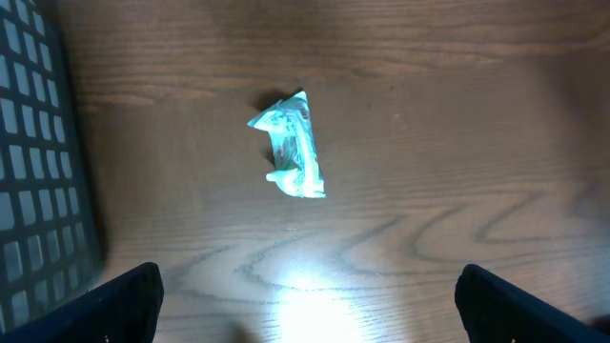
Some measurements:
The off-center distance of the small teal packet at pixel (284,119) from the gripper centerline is 3 centimetres to the left.
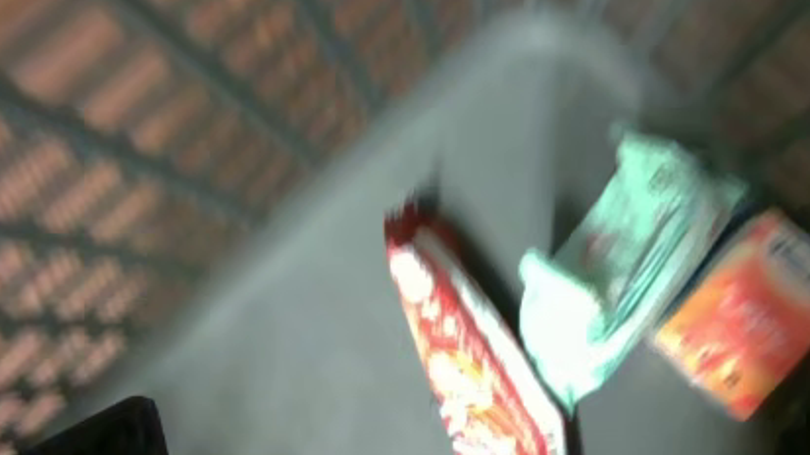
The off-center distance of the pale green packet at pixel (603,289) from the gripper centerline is 6 centimetres to the right.
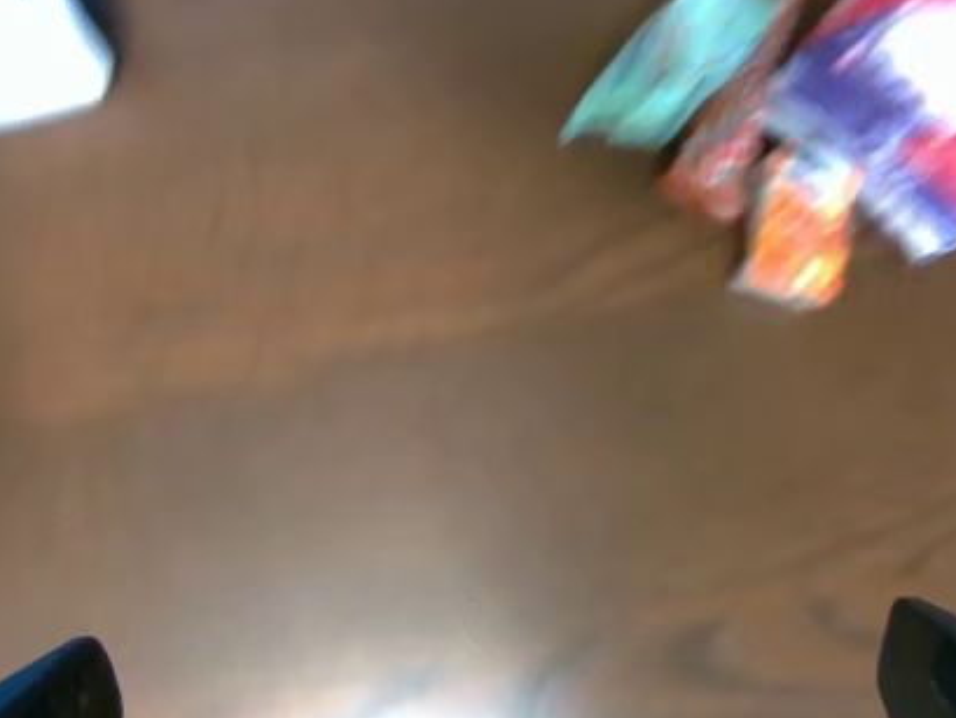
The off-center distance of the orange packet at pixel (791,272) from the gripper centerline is 17 centimetres to the right.
